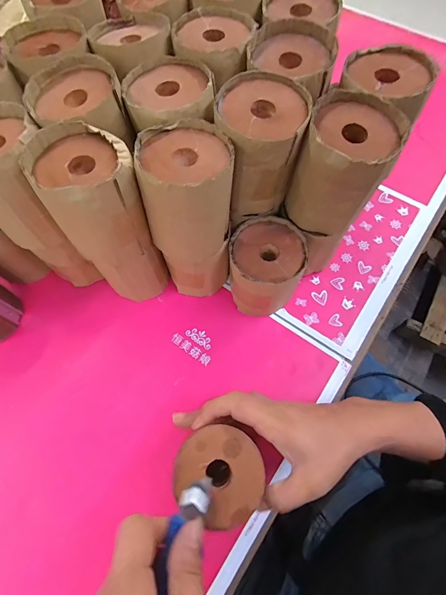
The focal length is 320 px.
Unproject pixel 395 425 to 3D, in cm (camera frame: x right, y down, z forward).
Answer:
(15.6, 11.5, 29.1)

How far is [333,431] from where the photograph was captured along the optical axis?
0.936ft

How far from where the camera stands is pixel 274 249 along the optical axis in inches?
14.41

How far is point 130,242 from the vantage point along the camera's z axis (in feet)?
1.052

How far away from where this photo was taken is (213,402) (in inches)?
11.58

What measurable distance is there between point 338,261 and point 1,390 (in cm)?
47.8

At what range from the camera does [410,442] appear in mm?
289

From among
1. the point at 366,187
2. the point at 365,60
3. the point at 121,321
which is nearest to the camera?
the point at 366,187

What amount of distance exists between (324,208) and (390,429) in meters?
0.216

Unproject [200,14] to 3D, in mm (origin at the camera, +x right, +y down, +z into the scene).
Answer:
(-23, -299, 340)

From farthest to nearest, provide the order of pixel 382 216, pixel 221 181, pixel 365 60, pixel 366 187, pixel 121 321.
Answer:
pixel 382 216 > pixel 121 321 > pixel 365 60 > pixel 366 187 > pixel 221 181

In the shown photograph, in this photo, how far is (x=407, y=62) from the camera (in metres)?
0.312

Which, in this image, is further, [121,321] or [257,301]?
[121,321]

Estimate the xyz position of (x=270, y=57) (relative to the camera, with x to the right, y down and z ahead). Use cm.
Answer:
(4.7, -23.8, 31.8)

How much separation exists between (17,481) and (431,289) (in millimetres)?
1211

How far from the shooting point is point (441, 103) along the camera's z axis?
0.572 metres

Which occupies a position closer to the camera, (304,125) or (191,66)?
(304,125)

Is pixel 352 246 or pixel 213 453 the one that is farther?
pixel 352 246

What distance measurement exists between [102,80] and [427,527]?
0.513 metres

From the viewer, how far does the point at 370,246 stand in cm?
47.1

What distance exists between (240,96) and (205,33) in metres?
0.107

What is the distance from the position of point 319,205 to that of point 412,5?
3.118ft

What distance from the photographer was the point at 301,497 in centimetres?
26.8
